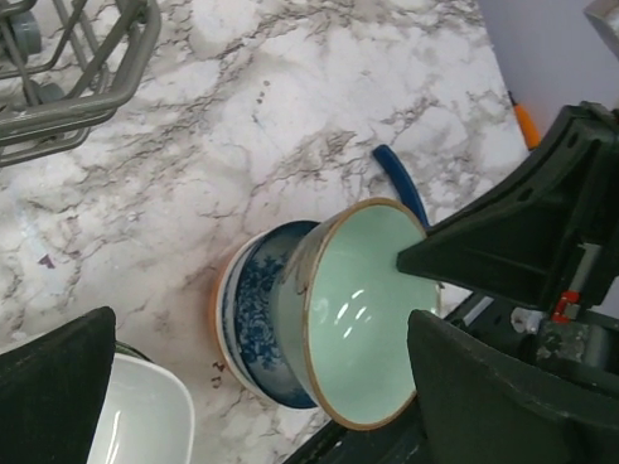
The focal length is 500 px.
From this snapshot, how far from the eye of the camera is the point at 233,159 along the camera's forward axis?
1.258 feet

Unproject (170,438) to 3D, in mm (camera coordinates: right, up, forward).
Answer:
(-69, -102, 236)

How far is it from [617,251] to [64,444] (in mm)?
246

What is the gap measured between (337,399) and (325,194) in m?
0.219

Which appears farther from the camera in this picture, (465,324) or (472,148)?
(472,148)

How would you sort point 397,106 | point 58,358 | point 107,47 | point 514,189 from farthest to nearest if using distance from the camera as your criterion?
point 397,106
point 514,189
point 107,47
point 58,358

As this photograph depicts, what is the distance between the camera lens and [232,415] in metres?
0.349

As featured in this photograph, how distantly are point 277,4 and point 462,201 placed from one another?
287mm

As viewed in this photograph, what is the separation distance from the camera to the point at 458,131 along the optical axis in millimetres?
578

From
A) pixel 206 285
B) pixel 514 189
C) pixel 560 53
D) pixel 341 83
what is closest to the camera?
pixel 514 189

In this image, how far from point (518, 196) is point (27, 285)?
0.280 meters

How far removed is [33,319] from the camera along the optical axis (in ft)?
0.916

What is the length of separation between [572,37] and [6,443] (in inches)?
27.87

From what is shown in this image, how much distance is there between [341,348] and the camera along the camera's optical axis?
286 millimetres

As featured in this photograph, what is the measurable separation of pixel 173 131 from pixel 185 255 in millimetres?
90

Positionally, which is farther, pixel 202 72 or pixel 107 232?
pixel 202 72

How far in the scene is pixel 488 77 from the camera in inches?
25.02

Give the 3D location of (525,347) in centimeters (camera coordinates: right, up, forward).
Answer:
(20.6, -11.1, 47.7)

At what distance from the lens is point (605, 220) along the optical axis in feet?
0.820

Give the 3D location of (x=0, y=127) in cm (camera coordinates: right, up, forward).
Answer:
(-9.5, 3.2, 14.8)

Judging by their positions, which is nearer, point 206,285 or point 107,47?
point 107,47

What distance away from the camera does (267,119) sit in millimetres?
410

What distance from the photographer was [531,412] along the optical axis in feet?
0.249
